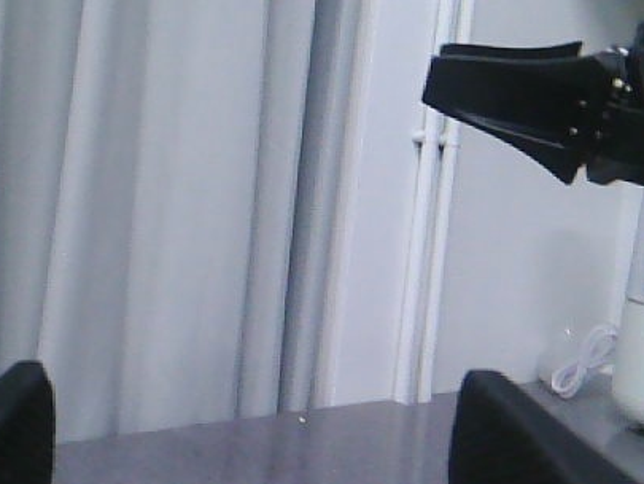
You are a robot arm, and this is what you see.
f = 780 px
What's the distance to the spot at pixel x=169, y=323 from the camera position? Give it in inches. Answer in JSON. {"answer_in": 32.3}
Which is the more faraway one, the spot at pixel x=363, y=142 or the spot at pixel x=466, y=117? Answer in JSON. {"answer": "spot at pixel x=363, y=142"}
Which is the closer of the two, the spot at pixel x=473, y=220 or the spot at pixel x=535, y=470? Answer in JSON. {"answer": "spot at pixel x=535, y=470"}
How far does the spot at pixel x=294, y=481 lie from the point of view of this shot? Give it in inches. Answer in JSON. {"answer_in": 28.2}
Please tell me the depth of the spot at pixel x=434, y=199 as seen from the camera. Give it in inches. Answer in JSON. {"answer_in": 41.7}
Can you measure the spot at pixel x=363, y=142 to the spot at pixel x=535, y=470? Give it in inches. Answer in JSON. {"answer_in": 35.3}
Between the spot at pixel x=466, y=117 and the spot at pixel x=473, y=220, how far is it? Give it in inches. Answer in JSON. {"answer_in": 32.1}
